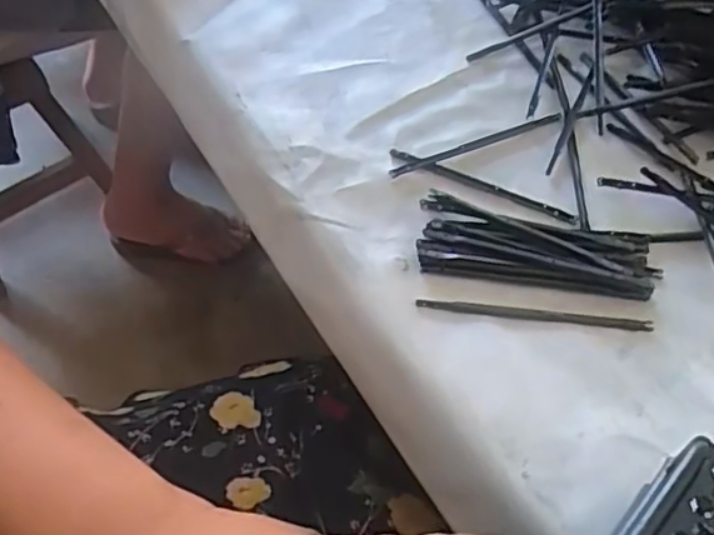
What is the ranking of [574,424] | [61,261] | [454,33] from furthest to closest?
[61,261] → [454,33] → [574,424]

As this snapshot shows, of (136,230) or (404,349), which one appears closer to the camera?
(404,349)

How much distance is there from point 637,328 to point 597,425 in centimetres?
6.8

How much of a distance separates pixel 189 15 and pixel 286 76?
4.43 inches

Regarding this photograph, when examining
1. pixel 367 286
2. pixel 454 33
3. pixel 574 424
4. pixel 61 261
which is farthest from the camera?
pixel 61 261

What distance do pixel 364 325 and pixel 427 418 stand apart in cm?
6.7

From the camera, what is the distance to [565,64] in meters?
0.541

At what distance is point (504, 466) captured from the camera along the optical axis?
0.364m

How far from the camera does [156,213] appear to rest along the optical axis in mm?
1057

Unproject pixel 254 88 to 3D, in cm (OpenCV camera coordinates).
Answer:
(-7.7, -13.5, 53.6)

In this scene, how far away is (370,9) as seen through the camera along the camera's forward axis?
0.585 m

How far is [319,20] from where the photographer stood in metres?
0.577

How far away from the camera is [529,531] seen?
34.8cm

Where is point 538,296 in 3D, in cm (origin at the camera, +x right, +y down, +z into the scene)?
(10.8, 1.7, 42.2)

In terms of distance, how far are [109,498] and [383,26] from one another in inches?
17.20

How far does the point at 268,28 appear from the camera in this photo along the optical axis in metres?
0.571

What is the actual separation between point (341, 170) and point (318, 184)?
20mm

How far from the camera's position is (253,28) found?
57.0cm

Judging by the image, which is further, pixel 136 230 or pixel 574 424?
pixel 136 230

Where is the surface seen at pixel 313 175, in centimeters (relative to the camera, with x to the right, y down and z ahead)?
(-3.0, -6.3, 48.6)

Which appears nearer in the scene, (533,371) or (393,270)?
(533,371)

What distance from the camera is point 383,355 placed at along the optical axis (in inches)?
16.30

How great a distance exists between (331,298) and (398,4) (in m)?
0.279
